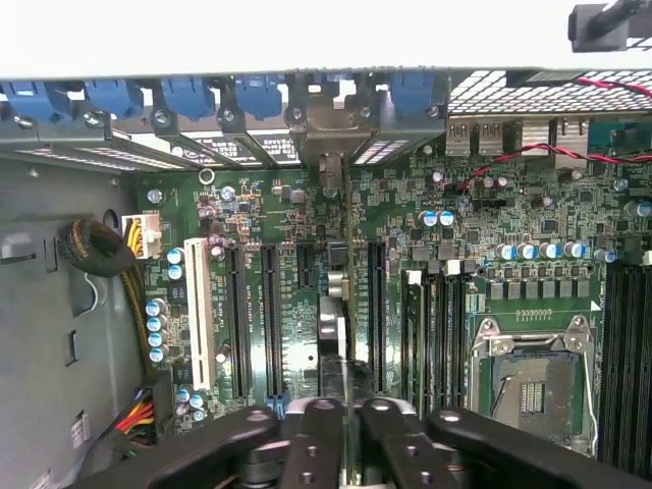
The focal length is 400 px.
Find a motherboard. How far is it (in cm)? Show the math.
Pixel: (458, 284)
Edges: (144, 275), (605, 302)
Size in the image = √((605 - 144)² + (302 - 275)²) = 462 px
Actual size ≈ 27.4 cm
Depth = focal length · actual size / size in the image = 400 · 27.4 / 462 = 23.7 cm
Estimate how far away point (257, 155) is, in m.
0.179
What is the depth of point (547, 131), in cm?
20.1
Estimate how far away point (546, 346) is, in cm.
24.1
